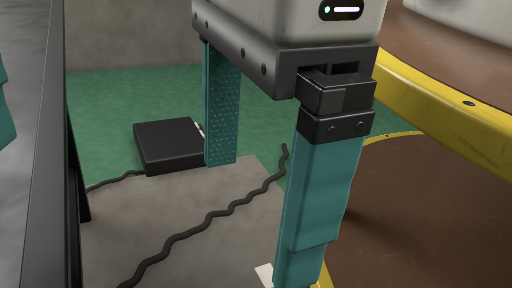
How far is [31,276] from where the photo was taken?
204mm

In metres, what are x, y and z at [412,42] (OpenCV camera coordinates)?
(0.117, -0.076, 0.265)

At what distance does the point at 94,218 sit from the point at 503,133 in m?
1.386

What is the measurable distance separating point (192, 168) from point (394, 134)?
1.141 metres

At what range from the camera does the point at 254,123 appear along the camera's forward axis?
2.069 metres

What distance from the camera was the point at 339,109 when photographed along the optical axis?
12.8 cm

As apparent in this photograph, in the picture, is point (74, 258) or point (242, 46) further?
point (74, 258)

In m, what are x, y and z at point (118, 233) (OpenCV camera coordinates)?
(-0.487, 0.317, 1.261)

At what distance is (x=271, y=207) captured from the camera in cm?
144.1

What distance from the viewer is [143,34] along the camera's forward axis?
2.581 m

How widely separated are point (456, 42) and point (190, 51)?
268.2 centimetres

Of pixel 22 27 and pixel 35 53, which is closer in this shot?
pixel 35 53

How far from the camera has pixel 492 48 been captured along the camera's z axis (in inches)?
10.52

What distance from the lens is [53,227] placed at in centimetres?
23.7

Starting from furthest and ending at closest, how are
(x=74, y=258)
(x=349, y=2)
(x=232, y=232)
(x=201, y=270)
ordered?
1. (x=232, y=232)
2. (x=201, y=270)
3. (x=74, y=258)
4. (x=349, y=2)

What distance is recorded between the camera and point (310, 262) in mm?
180

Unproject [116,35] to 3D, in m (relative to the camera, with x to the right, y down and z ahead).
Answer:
(-0.983, -0.765, 2.509)

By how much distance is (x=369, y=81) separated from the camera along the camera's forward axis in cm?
13.0

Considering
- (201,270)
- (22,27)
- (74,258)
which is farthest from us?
(201,270)

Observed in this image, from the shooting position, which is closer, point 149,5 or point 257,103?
point 257,103

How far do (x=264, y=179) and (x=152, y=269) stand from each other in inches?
25.00

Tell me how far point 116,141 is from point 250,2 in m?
1.800

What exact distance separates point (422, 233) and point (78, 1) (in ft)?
8.346
